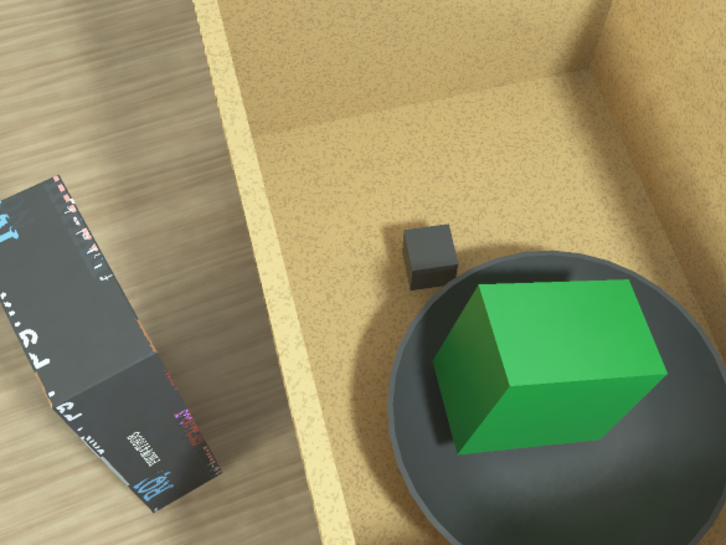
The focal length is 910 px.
How far from the camera would you say the bowl at (573, 486) is in centimetres? 48.6 centimetres.
How far off is the block at (545, 364) from whoever took this picture in centimetres? 41.8 centimetres.
From the bowl at (573, 486), how far is the block at (545, 364) in centimetres? 10.4 centimetres.
Is it point (152, 165) or the box at (88, 343) that's farther from the camera? Point (152, 165).
Find the depth of the cube at (430, 256). Answer in centimetres. 52.2 centimetres.
